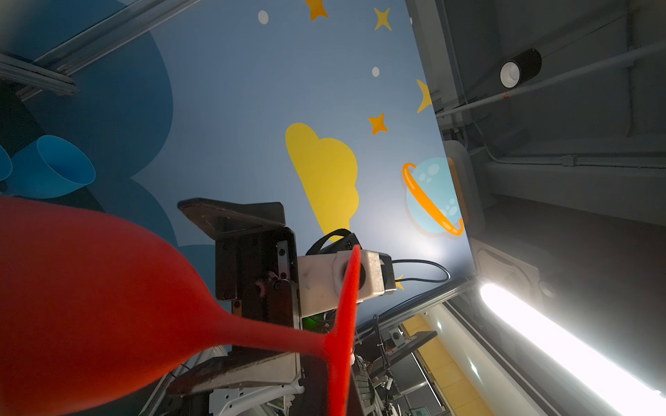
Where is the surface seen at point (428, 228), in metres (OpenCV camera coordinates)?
(0.339, -0.006, 0.793)

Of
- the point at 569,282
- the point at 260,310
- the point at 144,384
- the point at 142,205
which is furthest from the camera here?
the point at 569,282

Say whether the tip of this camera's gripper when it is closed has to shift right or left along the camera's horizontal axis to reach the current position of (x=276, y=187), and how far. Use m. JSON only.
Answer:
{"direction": "left", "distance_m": 0.155}

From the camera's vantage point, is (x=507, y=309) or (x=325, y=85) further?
(x=507, y=309)

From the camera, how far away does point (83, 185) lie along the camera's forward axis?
1.370 feet

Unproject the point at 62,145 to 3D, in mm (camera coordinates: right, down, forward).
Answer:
(-470, -144, 416)

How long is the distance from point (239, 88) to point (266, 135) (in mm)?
123

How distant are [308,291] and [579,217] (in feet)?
10.864

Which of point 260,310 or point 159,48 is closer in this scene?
point 260,310

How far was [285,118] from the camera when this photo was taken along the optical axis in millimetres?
650

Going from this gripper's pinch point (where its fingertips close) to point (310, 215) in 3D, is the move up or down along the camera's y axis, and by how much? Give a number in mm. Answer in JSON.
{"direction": "up", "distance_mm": 95}

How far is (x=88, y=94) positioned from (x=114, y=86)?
66mm

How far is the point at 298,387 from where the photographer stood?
56.8 cm

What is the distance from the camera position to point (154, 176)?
0.662m

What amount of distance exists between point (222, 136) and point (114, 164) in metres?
0.299

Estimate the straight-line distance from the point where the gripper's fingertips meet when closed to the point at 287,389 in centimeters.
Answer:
50.1

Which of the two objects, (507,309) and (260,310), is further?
(507,309)

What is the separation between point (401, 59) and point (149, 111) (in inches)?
26.85

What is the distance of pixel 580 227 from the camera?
7.634ft

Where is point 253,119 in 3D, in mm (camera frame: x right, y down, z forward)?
(-207, -285, 643)

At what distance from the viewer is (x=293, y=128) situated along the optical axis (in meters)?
0.660

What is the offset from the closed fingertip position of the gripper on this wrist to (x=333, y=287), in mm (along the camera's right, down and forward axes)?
(6, -2, 122)

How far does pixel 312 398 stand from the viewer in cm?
7.5

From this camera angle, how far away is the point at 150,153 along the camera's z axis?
64.4 centimetres

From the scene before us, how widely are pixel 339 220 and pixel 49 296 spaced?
0.695m

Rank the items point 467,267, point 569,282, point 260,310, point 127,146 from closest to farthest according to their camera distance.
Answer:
point 260,310 < point 127,146 < point 467,267 < point 569,282

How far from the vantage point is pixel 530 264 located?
2.270 metres
